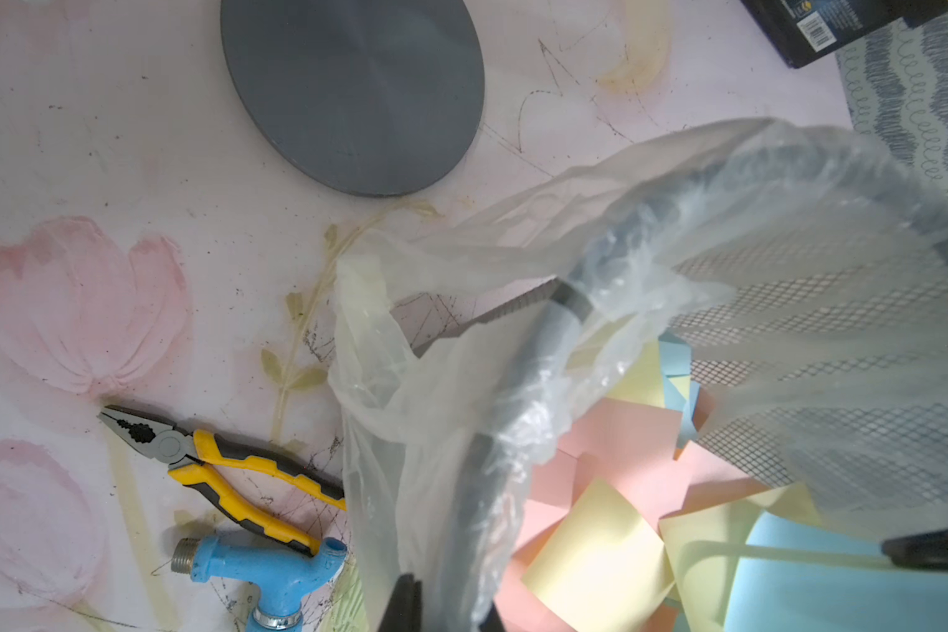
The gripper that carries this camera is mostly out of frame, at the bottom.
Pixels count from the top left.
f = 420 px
Operator: Relative to my fingertips, how far to the side is the blue tap near (263, 584)? (in centimeters)
Robot: 12.1 left
Operator: Still short of the blue tap near (263, 584) after the jaws advance 8.6cm straight ahead?
Robot: Yes
